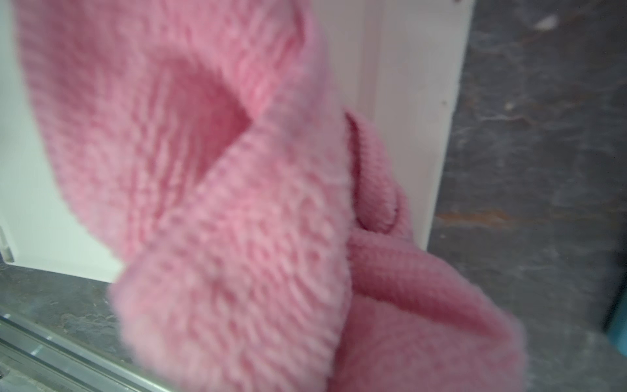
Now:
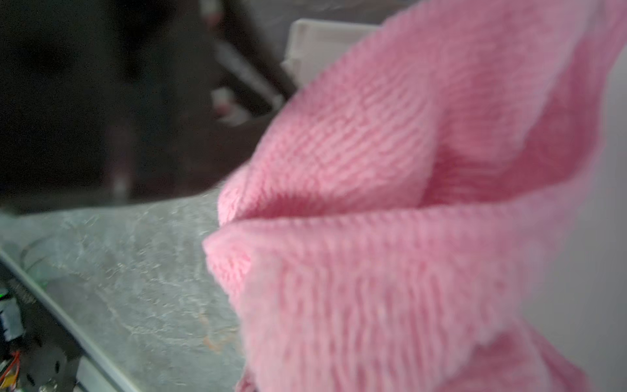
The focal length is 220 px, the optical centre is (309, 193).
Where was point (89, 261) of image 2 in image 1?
out of view
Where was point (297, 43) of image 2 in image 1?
out of view
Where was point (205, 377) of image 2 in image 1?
[72, 292]
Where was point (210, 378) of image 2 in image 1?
[76, 291]
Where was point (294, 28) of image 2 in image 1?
out of view
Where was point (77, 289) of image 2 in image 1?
out of view
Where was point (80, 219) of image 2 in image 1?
out of view
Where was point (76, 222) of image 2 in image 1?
out of view
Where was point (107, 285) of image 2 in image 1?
out of view
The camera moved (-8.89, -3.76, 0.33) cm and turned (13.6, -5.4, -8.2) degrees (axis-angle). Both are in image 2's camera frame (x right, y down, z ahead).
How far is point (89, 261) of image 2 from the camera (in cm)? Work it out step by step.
Match in image 1: out of view, so can't triangulate
Estimated depth ~ 18.6 cm
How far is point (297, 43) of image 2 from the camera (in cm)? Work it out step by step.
Match in image 1: out of view, so can't triangulate
Estimated depth ~ 12.3 cm
